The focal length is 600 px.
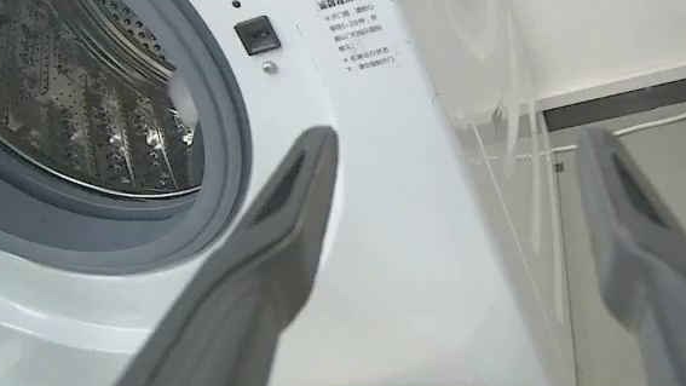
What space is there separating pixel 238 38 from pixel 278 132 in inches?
2.77

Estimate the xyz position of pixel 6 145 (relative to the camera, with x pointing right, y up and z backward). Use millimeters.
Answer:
(-317, 48, -615)

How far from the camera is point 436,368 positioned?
1.673 feet

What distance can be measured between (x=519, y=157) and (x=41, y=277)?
1.471 feet

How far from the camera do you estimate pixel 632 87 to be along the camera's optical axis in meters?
0.83

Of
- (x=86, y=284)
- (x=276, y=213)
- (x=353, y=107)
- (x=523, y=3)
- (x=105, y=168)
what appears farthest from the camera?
(x=523, y=3)

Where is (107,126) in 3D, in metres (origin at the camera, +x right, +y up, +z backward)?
(-0.253, 0.075, -0.686)

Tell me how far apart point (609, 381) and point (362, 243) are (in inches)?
13.92

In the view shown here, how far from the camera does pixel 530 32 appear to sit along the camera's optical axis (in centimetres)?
82.9

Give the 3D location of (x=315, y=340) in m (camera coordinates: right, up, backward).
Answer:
(-0.021, -0.119, -0.519)

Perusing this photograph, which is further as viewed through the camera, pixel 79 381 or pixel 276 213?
pixel 79 381

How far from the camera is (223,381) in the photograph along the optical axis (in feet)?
0.24

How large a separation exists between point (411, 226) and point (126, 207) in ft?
1.04

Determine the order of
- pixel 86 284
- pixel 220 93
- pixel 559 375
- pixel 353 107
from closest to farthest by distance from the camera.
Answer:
pixel 353 107 → pixel 220 93 → pixel 559 375 → pixel 86 284

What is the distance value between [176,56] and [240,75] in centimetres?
4.0

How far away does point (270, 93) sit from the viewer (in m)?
0.39

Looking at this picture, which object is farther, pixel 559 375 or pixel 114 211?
pixel 114 211

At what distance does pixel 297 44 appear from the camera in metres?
0.36

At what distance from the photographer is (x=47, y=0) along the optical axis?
667 millimetres

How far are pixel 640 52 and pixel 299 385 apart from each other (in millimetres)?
645

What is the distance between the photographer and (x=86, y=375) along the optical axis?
63.9 centimetres

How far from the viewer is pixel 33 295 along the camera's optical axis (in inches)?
23.79

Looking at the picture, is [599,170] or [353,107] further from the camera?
[353,107]
